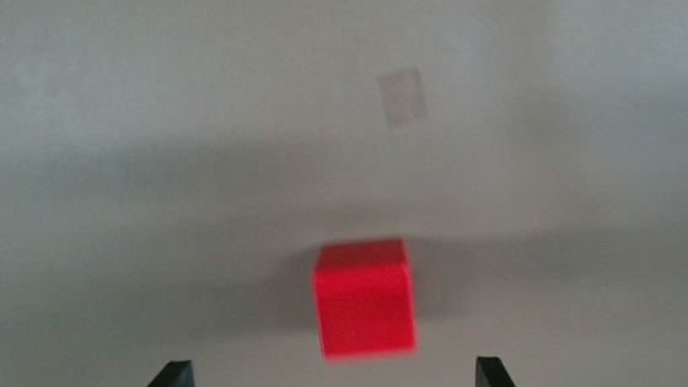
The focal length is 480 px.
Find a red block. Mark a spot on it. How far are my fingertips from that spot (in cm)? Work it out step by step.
Where the fingertips would meet: at (337, 368), depth ~ 16.4 cm
Red block: at (364, 296), depth ~ 24.0 cm
Ahead = object depth - fingertip depth = 24.0 - 16.4 = 7.6 cm
Right of the fingertips ~ 0.9 cm
Down from the fingertips ~ -0.8 cm
Total distance = sqrt(ahead**2 + right**2 + down**2) = sqrt(7.6**2 + 0.9**2 + (-0.8)**2) = 7.7 cm
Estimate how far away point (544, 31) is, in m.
0.260
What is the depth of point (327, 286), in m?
0.239
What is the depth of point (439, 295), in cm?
28.8
